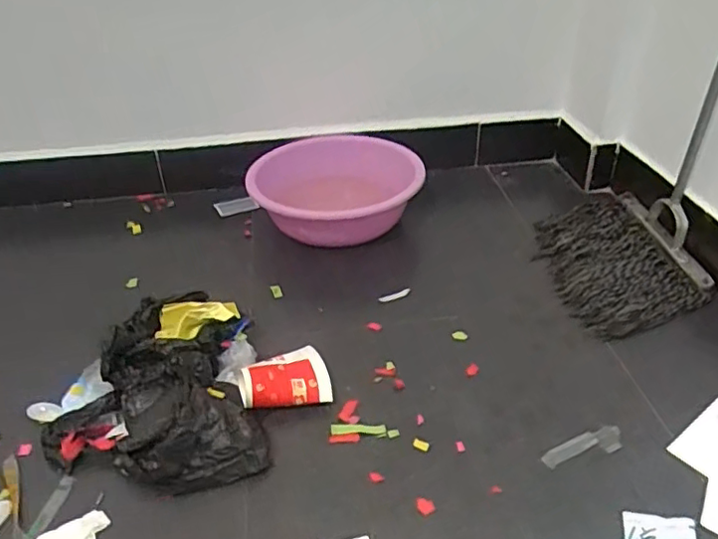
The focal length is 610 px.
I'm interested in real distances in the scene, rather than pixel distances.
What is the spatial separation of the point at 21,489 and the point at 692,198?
1156mm

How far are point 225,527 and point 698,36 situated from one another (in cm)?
124.5

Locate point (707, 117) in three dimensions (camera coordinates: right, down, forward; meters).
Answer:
(0.596, -0.259, 1.045)

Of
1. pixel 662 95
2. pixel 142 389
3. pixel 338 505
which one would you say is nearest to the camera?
pixel 338 505

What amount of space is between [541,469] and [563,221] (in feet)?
2.013

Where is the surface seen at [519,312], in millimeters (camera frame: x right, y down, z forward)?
(280, 75, 1066)

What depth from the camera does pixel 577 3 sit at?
1210mm

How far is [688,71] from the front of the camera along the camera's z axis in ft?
4.155

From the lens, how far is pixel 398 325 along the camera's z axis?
1.046 m

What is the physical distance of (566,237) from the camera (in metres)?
1.204

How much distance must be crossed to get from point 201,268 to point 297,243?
0.934 feet

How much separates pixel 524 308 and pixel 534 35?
0.579m

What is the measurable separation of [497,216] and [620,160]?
297mm

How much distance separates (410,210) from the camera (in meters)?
1.460

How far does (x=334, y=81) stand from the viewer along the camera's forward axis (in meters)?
1.085

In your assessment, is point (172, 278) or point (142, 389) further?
point (172, 278)

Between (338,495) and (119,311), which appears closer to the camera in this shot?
(338,495)

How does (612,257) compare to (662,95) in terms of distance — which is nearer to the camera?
(612,257)

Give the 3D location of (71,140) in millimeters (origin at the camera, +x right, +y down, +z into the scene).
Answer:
(-572, -256, 1215)

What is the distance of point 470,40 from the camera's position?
119.3cm

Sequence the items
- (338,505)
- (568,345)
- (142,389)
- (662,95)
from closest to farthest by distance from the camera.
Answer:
1. (338,505)
2. (142,389)
3. (568,345)
4. (662,95)

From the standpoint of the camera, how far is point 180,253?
4.554ft

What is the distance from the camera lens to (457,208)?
1423 millimetres
